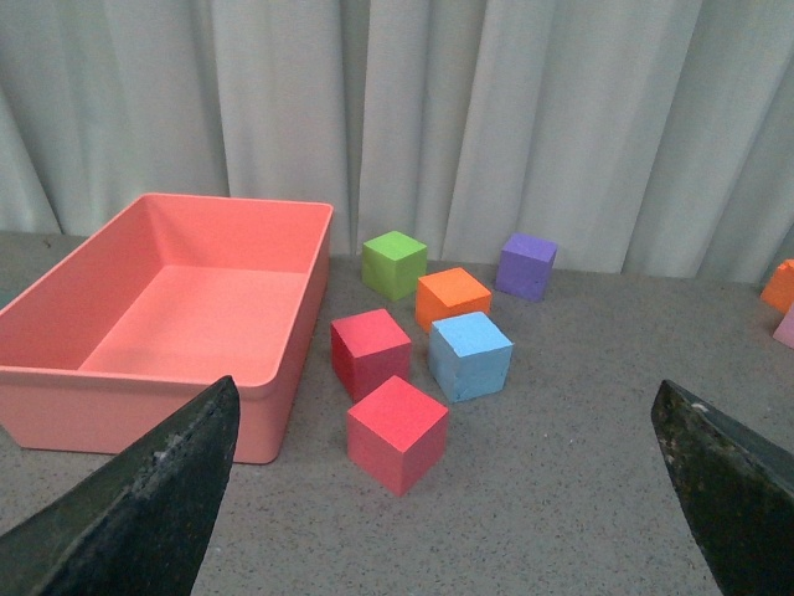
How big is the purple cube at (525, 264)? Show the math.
Real size ≈ 8.1 cm
Edge pixels: (517, 296), (533, 237)
Size in the image = √((533 − 517)² + (296 − 237)²) = 61 px
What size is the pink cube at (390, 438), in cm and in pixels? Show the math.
Real size ≈ 7.9 cm
Edge pixels: (366, 470), (425, 395)
Size in the image = √((425 − 366)² + (470 − 395)²) = 95 px
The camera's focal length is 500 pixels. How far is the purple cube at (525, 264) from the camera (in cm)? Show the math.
Depth = focal length × real size / size in the image = 500 × 8.1 / 61 = 66.4 cm
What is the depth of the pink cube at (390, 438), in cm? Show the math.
Depth = focal length × real size / size in the image = 500 × 7.9 / 95 = 41.6 cm
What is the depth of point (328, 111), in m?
0.619
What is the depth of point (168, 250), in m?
0.661
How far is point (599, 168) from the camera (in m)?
0.643
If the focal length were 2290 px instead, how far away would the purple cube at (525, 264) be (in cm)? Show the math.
Depth = focal length × real size / size in the image = 2290 × 8.1 / 61 = 304.1 cm
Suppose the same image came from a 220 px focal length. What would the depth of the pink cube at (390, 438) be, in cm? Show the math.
Depth = focal length × real size / size in the image = 220 × 7.9 / 95 = 18.3 cm
